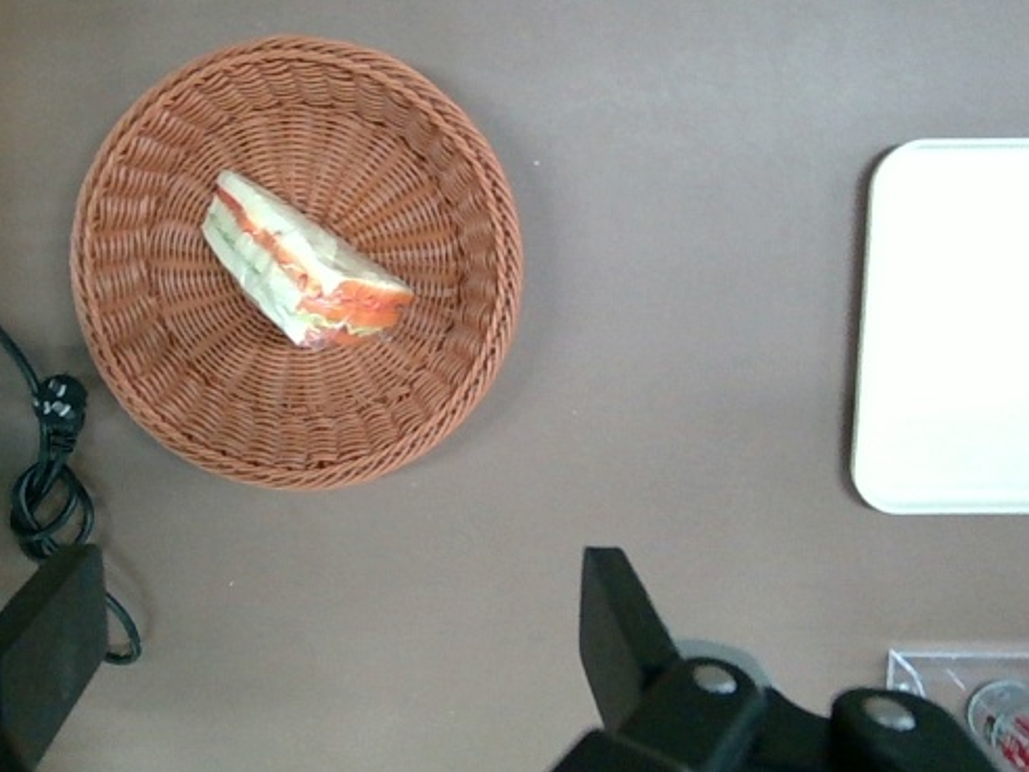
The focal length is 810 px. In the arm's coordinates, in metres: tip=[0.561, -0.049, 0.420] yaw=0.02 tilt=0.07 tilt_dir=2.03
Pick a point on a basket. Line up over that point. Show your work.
Basket: at (327, 122)
Where the gripper would land: (406, 314)
Error right in the picture ≈ -0.051 m
Error up in the picture ≈ 0.132 m
Picture right, in the arm's axes = (cos(yaw), sin(yaw)) = (cos(0.02), sin(0.02)) = (1.000, 0.020)
Picture up, in the arm's axes = (-sin(yaw), cos(yaw)) = (-0.020, 1.000)
Move = error right × picture right + error up × picture up = -0.051 × (1.000, 0.020) + 0.132 × (-0.020, 1.000) = (-0.054, 0.131) m
Goal = tip + move = (0.561, -0.049) + (-0.054, 0.131) = (0.507, 0.082) m
Length of the move = √((-0.054)² + 0.131²) = 0.142 m
Lined up before the move (within 0.02 m)? 0.142 ≥ 0.02, so no
